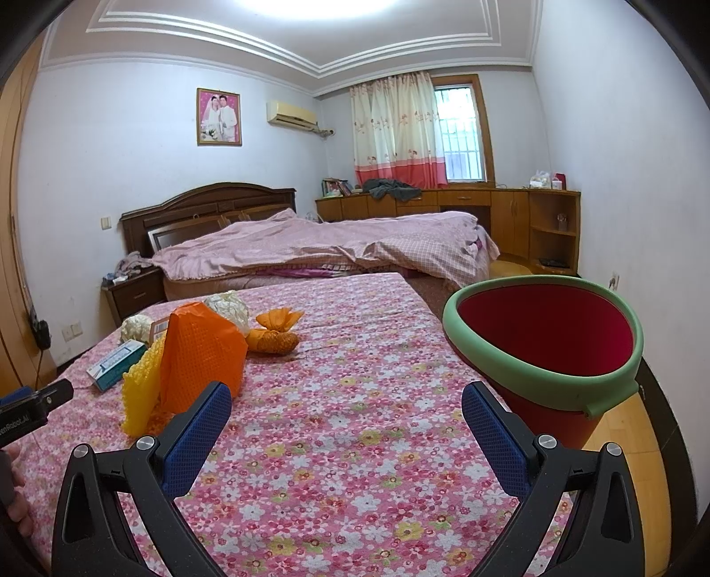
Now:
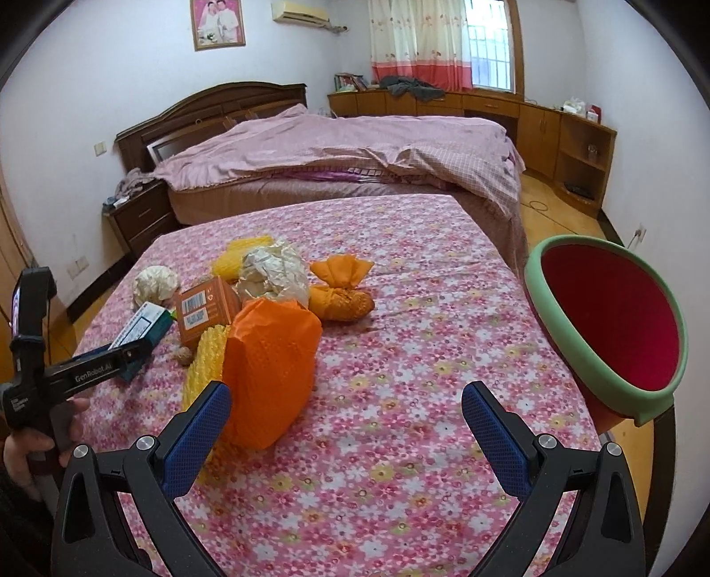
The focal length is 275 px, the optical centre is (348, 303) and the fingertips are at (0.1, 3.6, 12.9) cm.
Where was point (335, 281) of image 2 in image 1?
[271, 325]
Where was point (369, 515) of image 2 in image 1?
[255, 482]
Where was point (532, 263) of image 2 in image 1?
[448, 303]
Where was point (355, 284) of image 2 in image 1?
[287, 328]
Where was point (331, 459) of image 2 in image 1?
[236, 439]
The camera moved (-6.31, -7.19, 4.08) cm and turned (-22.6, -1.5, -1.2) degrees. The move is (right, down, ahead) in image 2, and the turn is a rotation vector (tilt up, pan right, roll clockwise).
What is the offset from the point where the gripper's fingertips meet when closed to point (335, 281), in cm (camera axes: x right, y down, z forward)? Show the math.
Match in image 1: (271, 325)
Lens distortion: small
Without the rotation = (271, 325) rotated by (22.6, 1.5, 1.2) degrees = (276, 212)
Parallax in y = 212 − 281 = -69 px
Pixels from centre = 212 − 303 = -91 px
Depth = (focal length × move down − pixels from centre × move ahead) / parallax = (275 × (-7.19) − (-91) × 4.08) / (-69) = (-1977.25 − (-371.28)) / (-69) = -1605.97 / (-69) = 23.3 cm
Right of the camera = (x − centre x) × depth / focal length = (335 − 348) × 23.3 / 275 = -1.1 cm
Down from the camera = (y − centre y) × depth / focal length = (281 − 303) × 23.3 / 275 = -1.9 cm
Offset = (right, down, depth) − fingertips = (-1.1, -1.9, 23.3) − (0.1, 3.6, 12.9) = (-1.2, -5.5, 10.4) cm
Would the fingertips close on that exact spot? no
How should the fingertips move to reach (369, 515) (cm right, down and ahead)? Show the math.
Match in image 1: (255, 482)
Lens distortion: too large to triangulate
Depth ≈ 11.8 cm
Right of the camera ≈ 1.1 cm
Down from the camera ≈ 11.7 cm
Offset = (right, down, depth) − fingertips = (1.1, 11.7, 11.8) − (0.1, 3.6, 12.9) = (1.0, 8.1, -1.1) cm
Would the fingertips close on that exact spot? no
